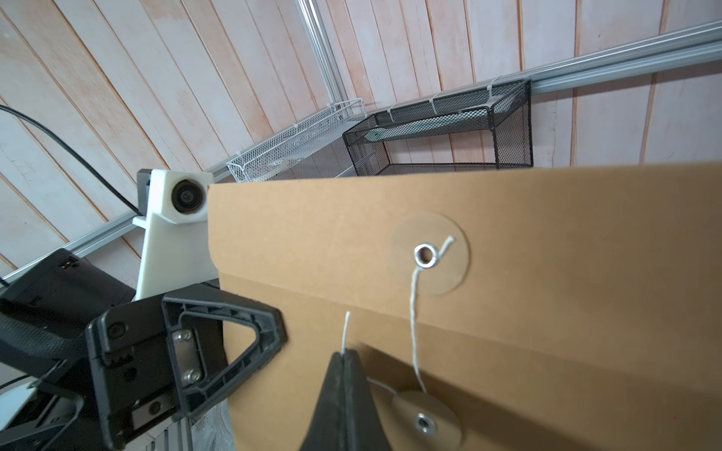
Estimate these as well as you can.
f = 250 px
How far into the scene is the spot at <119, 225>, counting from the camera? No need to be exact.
approximately 19 in
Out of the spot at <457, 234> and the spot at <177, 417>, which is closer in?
the spot at <457, 234>
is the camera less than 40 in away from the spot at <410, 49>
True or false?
true
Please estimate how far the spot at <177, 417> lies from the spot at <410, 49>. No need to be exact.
approximately 24 in
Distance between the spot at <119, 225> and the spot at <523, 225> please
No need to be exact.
approximately 25 in
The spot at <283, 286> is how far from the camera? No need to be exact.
approximately 4 in
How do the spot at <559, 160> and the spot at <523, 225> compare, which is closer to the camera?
the spot at <523, 225>
